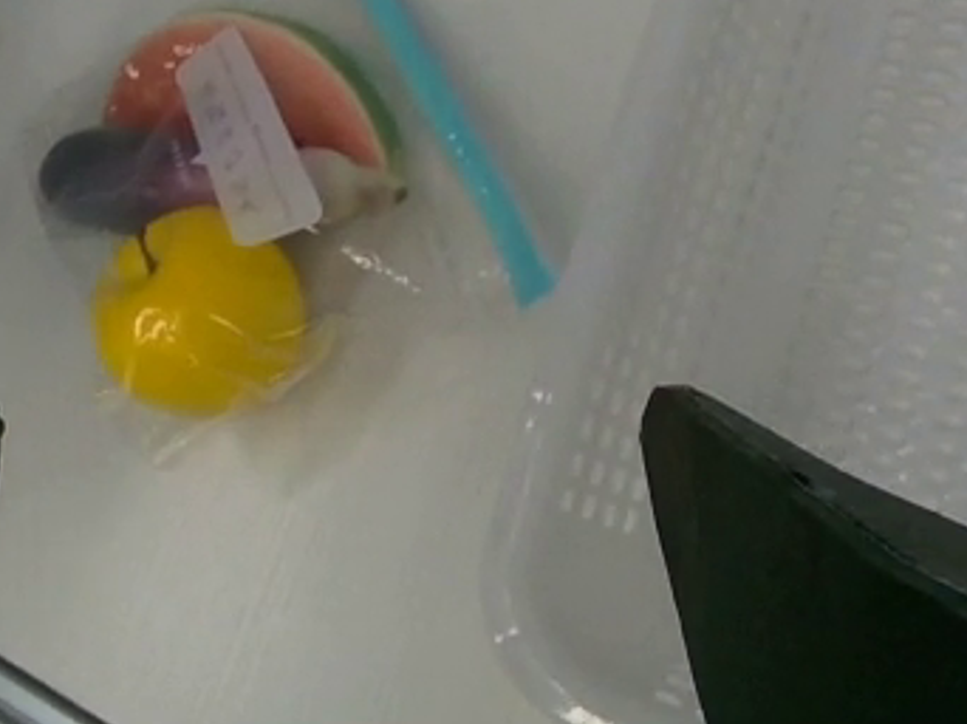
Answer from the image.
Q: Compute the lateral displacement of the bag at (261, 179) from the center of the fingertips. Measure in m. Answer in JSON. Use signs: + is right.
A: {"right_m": -0.028}
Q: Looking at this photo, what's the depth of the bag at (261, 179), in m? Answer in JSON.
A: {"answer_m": 0.428}
